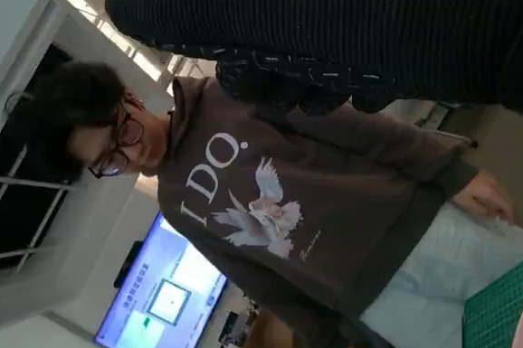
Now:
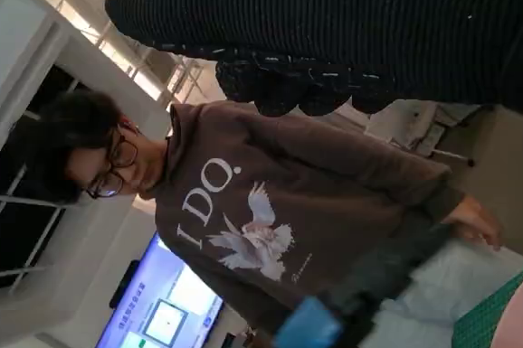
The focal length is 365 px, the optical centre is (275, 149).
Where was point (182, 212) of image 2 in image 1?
[186, 189]
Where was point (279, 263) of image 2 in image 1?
[286, 241]
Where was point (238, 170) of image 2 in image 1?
[245, 145]
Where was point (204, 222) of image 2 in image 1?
[208, 199]
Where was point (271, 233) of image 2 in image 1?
[278, 210]
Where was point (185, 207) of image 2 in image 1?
[189, 184]
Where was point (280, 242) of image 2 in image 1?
[288, 219]
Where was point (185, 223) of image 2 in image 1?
[189, 200]
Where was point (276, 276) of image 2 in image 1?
[284, 253]
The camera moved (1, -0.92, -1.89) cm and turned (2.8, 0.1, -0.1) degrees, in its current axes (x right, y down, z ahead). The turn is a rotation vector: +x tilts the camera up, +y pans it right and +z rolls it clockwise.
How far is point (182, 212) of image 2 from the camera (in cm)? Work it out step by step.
Same point in image 1: (186, 189)
Lens distortion: small
Corrected for the turn = (186, 189) rotated by (-2.8, -0.1, 0.1) degrees = (185, 207)
Disparity in y = 207 − 212 = -5 px, too small to triangulate
Depth by eye ≈ 67.9 cm
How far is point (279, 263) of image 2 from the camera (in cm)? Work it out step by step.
Same point in image 1: (286, 241)
Lens distortion: small
Corrected for the turn = (286, 241) rotated by (-2.8, -0.1, 0.1) degrees = (285, 260)
Disparity in x = 285 − 279 = 6 px, too small to triangulate
Depth by eye ≈ 61.0 cm
